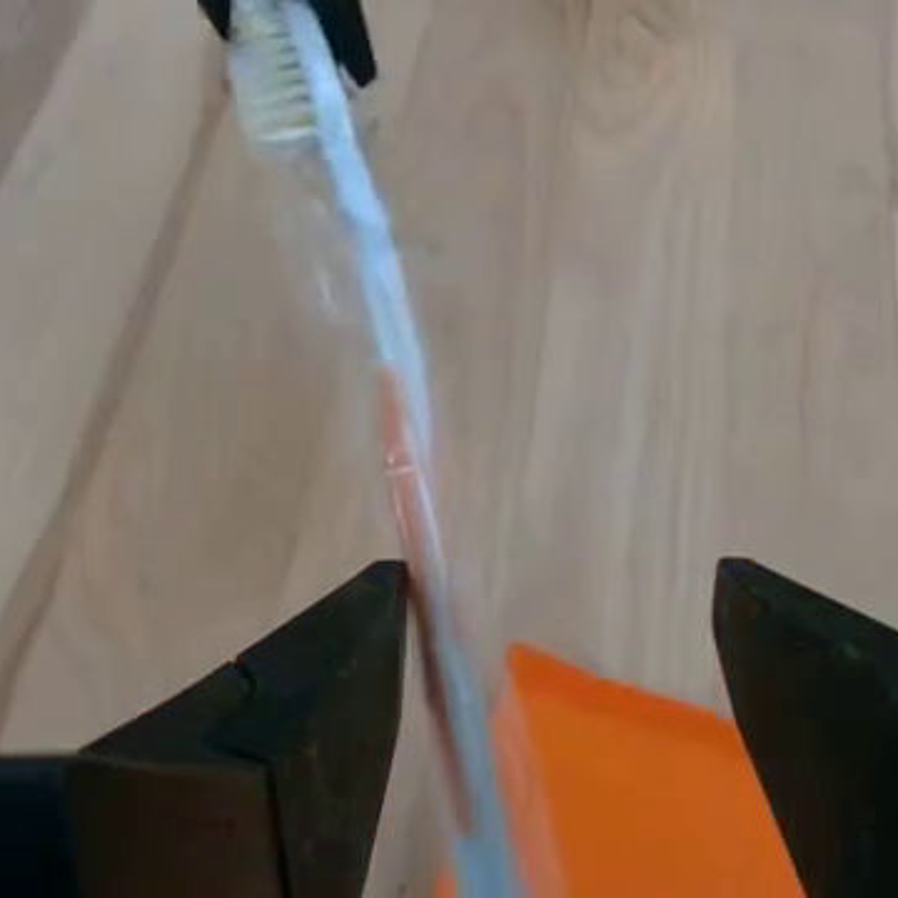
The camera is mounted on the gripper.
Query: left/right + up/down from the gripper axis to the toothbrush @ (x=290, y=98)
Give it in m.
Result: left by 0.038 and up by 0.063
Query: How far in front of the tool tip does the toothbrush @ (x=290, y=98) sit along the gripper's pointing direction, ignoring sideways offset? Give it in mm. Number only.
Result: 31
